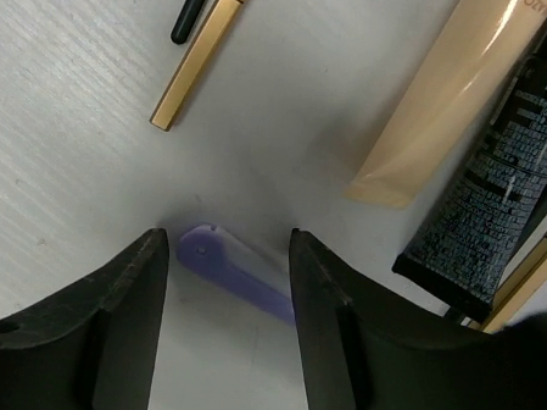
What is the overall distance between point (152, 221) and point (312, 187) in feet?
0.163

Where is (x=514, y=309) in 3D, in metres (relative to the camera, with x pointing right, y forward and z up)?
(0.076, 0.162, -0.033)

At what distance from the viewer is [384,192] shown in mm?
137

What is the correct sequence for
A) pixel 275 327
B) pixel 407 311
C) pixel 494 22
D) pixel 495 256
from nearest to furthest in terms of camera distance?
pixel 407 311, pixel 494 22, pixel 495 256, pixel 275 327

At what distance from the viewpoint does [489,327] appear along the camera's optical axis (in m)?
0.165

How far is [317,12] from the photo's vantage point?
12.4 centimetres

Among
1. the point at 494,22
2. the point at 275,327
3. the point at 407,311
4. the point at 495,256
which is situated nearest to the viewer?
the point at 407,311

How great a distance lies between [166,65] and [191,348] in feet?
0.316

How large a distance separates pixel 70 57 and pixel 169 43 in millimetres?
28

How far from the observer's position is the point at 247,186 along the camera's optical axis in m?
0.143

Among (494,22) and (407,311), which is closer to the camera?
(407,311)

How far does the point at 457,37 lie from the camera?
0.389ft

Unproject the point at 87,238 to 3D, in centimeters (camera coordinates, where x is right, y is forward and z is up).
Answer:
(-5.9, 14.7, -1.1)

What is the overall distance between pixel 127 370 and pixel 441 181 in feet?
0.333

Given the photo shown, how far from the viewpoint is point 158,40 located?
124 mm

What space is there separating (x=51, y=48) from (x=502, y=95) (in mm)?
123

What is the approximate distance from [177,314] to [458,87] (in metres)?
0.109

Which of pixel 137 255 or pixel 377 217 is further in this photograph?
pixel 377 217

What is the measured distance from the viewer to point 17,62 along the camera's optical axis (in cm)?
12.3

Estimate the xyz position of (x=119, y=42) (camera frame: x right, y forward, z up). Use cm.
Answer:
(-4.1, 12.3, 4.4)

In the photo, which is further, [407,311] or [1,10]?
[1,10]

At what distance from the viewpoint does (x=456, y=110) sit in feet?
0.406

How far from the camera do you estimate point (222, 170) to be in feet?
0.462
